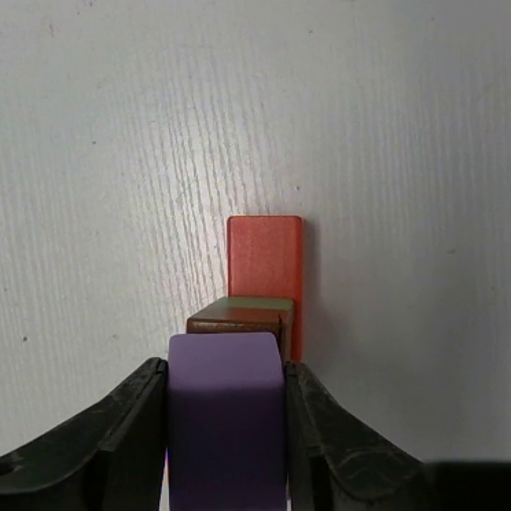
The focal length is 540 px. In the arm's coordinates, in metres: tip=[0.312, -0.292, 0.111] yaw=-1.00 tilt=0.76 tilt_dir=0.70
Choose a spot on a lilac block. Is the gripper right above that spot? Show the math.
Lilac block: at (225, 388)
Going straight down, the gripper lands at: (228, 374)
Error right in the image ≈ 0.003 m
Error up in the image ≈ 0.001 m
Image right, in the arm's axes = (cos(yaw), sin(yaw)) = (cos(-1.00), sin(-1.00)) = (0.540, -0.841)
Image up, in the arm's axes = (-sin(yaw), cos(yaw)) = (0.841, 0.540)
Move = error right · image right + error up · image up = 0.003 · (0.540, -0.841) + 0.001 · (0.841, 0.540) = (0.002, -0.002) m
Target = tip + move = (0.312, -0.292) + (0.002, -0.002) = (0.314, -0.294) m
Length of the move = √(0.002² + (-0.002)²) = 0.003 m
Lined up (within 0.02 m)? 0.003 < 0.02, so yes
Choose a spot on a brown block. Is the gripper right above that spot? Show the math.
Brown block: at (228, 315)
Going straight down, the gripper lands at: (228, 374)
Error right in the image ≈ -0.004 m
Error up in the image ≈ 0.013 m
Image right, in the arm's axes = (cos(yaw), sin(yaw)) = (cos(-1.00), sin(-1.00)) = (0.540, -0.841)
Image up, in the arm's axes = (-sin(yaw), cos(yaw)) = (0.841, 0.540)
Move = error right · image right + error up · image up = -0.004 · (0.540, -0.841) + 0.013 · (0.841, 0.540) = (0.009, 0.010) m
Target = tip + move = (0.312, -0.292) + (0.009, 0.010) = (0.321, -0.282) m
Length of the move = √(0.009² + 0.010²) = 0.013 m
Lined up (within 0.02 m)? 0.013 < 0.02, so yes
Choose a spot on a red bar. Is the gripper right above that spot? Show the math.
Red bar: at (265, 243)
Going straight down, the gripper lands at: (228, 374)
Error right in the image ≈ 0.003 m
Error up in the image ≈ 0.036 m
Image right, in the arm's axes = (cos(yaw), sin(yaw)) = (cos(-1.00), sin(-1.00)) = (0.540, -0.841)
Image up, in the arm's axes = (-sin(yaw), cos(yaw)) = (0.841, 0.540)
Move = error right · image right + error up · image up = 0.003 · (0.540, -0.841) + 0.036 · (0.841, 0.540) = (0.032, 0.017) m
Target = tip + move = (0.312, -0.292) + (0.032, 0.017) = (0.344, -0.275) m
Length of the move = √(0.032² + 0.017²) = 0.036 m
Lined up (within 0.02 m)? 0.036 ≥ 0.02, so no
